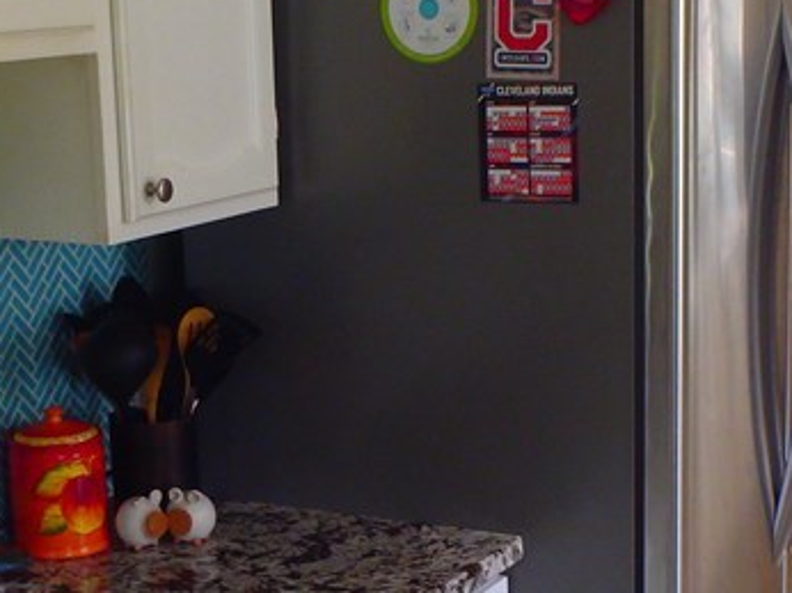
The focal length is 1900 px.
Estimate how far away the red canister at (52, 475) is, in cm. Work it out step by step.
Edges: (49, 407), (66, 562)
Physical size ≈ 21.6 cm
Apparent size = √((66 - 49)² + (562 - 407)²) = 156 px
Depth = focal length × physical size / apparent size = 1900 × 21.6 / 156 = 263.1 cm
